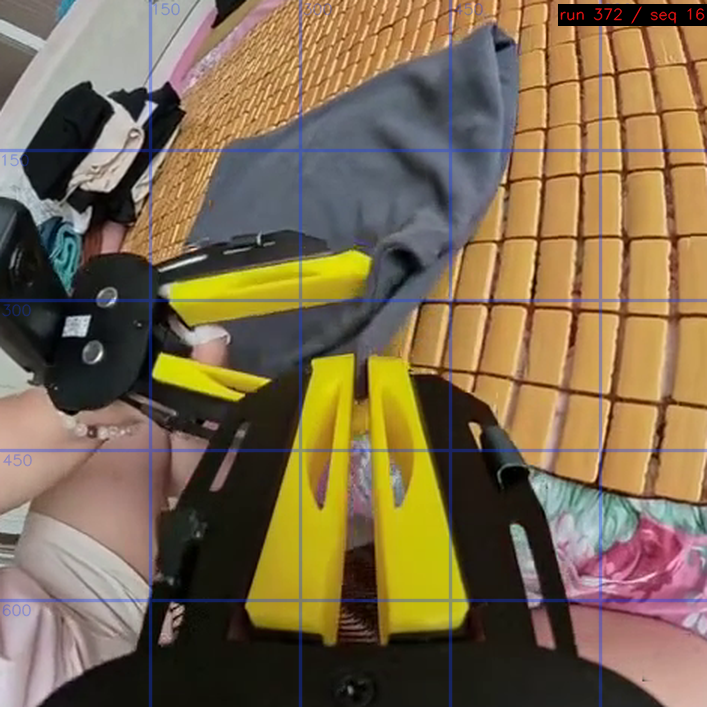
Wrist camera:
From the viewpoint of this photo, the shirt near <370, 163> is 32.7 cm away.
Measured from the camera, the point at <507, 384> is 20.6 cm away.
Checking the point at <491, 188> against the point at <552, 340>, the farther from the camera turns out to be the point at <491, 188>.
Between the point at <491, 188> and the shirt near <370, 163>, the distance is 12.3 cm.
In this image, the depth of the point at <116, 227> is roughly 96.3 cm.
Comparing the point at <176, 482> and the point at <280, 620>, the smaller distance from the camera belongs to the point at <280, 620>.
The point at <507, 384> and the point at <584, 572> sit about 10.1 cm from each other.
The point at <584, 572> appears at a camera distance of 16.6 cm.
